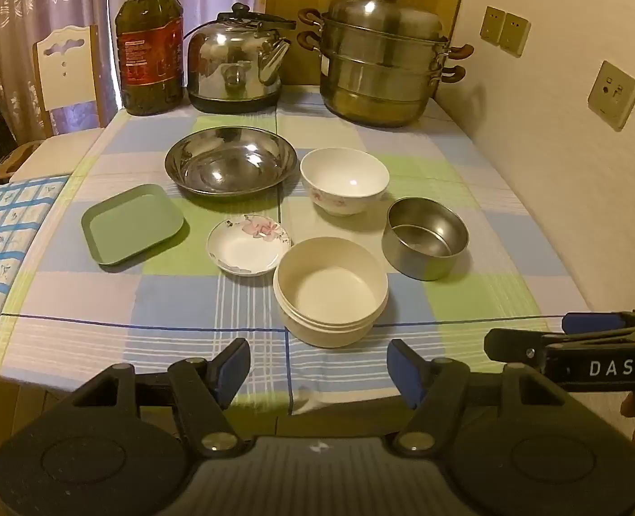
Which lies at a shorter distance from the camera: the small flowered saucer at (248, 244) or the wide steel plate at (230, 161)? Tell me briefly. Pretty sure it's the small flowered saucer.
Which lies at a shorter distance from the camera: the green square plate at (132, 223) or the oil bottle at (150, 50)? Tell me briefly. Pretty sure it's the green square plate.
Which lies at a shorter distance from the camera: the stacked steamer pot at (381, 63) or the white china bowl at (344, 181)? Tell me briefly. Pretty sure it's the white china bowl.
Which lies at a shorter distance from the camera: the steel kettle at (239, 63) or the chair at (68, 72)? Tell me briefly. Pretty sure it's the steel kettle.
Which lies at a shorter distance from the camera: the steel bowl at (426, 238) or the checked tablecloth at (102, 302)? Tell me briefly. Pretty sure it's the checked tablecloth.
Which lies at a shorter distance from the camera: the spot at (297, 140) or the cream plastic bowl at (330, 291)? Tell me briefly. Pretty sure it's the cream plastic bowl at (330, 291).
